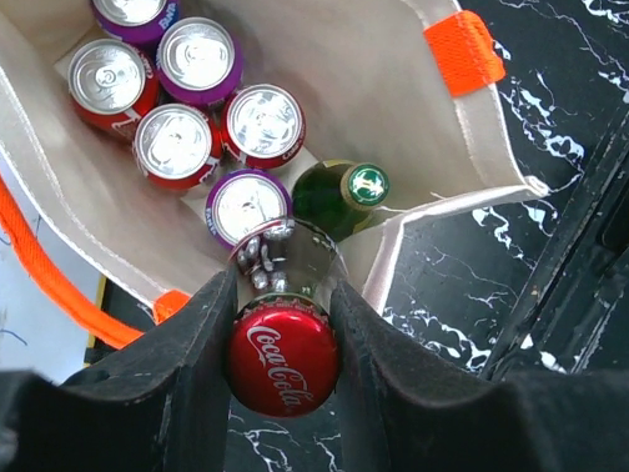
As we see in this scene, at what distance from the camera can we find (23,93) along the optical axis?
243mm

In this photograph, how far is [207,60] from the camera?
346 mm

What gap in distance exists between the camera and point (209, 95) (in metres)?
0.352

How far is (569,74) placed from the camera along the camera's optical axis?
51.4cm

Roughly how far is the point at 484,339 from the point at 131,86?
0.402m

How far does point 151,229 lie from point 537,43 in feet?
1.425

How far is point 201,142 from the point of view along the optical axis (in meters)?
0.347

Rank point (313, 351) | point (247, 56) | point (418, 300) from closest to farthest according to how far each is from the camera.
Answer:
point (313, 351), point (247, 56), point (418, 300)

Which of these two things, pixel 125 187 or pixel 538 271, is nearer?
pixel 125 187

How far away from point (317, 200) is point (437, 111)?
0.368 ft

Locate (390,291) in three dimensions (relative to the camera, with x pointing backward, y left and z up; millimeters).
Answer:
(-487, -74, -54)

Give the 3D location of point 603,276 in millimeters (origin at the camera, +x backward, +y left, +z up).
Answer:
(-522, -300, -42)

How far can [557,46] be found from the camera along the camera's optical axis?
0.512m

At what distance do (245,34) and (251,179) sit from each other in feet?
0.415

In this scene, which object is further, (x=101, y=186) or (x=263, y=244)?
(x=101, y=186)

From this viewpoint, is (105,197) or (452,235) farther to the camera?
(452,235)

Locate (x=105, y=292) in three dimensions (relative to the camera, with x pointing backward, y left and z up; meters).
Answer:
(-0.445, 0.194, -0.053)

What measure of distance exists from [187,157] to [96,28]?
13.5 cm

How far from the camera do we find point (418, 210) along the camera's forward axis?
23.2cm

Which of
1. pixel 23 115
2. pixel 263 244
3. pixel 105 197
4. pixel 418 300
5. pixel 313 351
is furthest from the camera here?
pixel 418 300

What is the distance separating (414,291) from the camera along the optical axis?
1.610 feet

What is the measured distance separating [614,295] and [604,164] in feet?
0.449

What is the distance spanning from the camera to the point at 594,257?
1.709 feet
